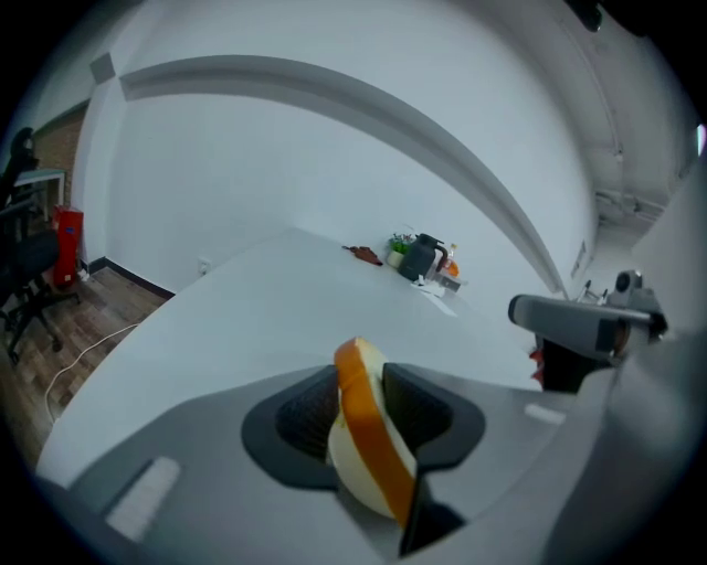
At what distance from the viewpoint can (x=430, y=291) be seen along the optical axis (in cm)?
63.4

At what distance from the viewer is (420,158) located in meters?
0.71

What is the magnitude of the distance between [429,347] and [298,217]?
75.6 centimetres

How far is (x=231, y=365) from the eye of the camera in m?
0.12

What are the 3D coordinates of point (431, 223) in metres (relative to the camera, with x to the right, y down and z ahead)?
(0.427, -0.334, 0.865)

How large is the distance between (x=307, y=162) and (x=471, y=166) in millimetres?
865

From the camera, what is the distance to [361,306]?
318 mm

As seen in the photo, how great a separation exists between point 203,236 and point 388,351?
103.0 centimetres

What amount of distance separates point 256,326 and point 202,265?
0.97 meters

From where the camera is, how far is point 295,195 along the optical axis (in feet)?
2.31

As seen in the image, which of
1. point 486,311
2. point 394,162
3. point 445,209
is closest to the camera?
point 394,162

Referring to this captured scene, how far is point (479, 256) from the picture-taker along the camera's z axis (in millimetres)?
1018

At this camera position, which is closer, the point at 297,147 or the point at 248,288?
the point at 248,288

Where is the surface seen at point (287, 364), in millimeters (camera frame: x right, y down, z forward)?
(-66, 80, 145)

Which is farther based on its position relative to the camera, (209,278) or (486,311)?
(486,311)

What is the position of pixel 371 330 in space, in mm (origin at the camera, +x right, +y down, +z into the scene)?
(26, 77, 259)

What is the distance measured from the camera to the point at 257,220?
716 mm

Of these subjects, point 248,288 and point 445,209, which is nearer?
point 248,288

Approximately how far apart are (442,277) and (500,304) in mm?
1159

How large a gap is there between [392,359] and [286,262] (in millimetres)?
293

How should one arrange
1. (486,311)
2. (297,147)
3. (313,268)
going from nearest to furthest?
(313,268), (297,147), (486,311)

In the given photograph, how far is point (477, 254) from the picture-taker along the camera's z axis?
1009mm

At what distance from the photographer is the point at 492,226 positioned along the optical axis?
0.94m
